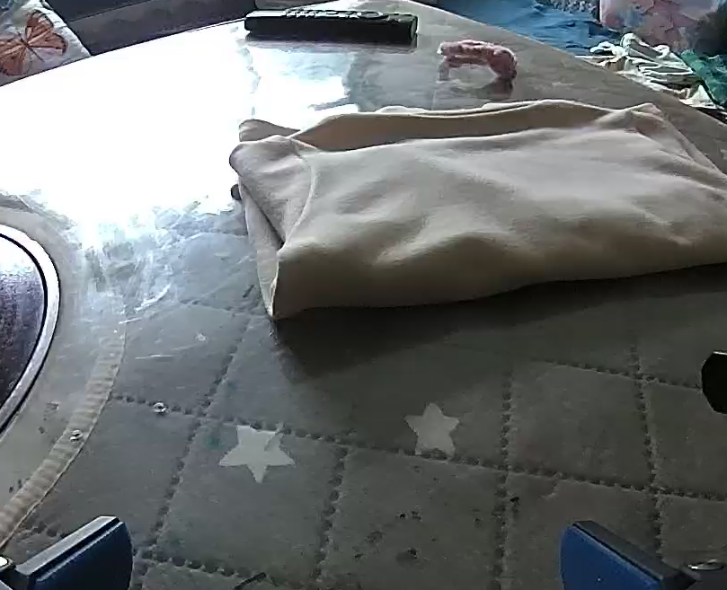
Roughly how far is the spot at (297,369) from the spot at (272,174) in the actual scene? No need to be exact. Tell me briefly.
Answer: Around 11 centimetres, point to point.
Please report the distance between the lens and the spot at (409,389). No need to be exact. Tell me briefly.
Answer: Roughly 23 centimetres.
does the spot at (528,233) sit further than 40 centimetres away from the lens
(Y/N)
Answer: N
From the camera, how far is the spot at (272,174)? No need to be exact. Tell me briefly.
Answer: Approximately 31 centimetres.
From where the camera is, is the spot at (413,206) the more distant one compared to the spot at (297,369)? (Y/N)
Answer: Y
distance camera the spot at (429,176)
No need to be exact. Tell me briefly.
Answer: Depth: 30 centimetres.
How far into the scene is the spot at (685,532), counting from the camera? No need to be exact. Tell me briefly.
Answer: The depth is 18 centimetres.
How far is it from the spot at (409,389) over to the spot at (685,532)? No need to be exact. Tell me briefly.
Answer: I'd say 11 centimetres.
